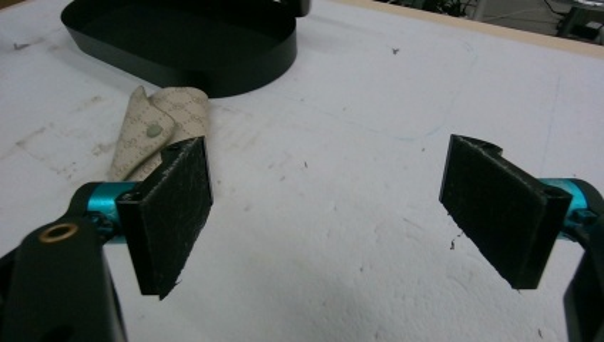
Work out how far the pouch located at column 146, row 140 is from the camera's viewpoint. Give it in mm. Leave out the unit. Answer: 201
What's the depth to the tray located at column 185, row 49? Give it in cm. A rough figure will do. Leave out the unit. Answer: 34
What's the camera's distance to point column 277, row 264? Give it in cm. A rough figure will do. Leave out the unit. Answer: 17
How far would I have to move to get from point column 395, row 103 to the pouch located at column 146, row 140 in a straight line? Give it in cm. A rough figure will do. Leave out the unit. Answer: 20
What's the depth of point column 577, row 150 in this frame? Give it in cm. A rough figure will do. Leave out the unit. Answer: 22
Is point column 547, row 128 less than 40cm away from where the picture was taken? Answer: yes
